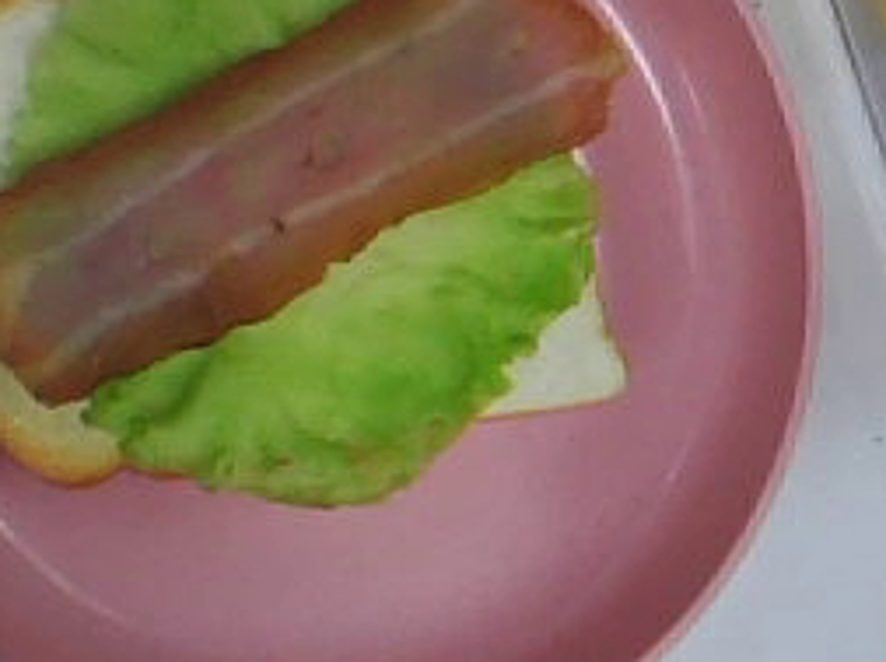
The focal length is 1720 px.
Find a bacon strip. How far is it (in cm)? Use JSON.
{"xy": [180, 229], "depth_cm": 32.5}
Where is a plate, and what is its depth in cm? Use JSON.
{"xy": [421, 632], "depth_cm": 35.8}
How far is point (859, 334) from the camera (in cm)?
39.7
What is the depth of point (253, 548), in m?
0.353
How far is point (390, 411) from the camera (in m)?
0.339
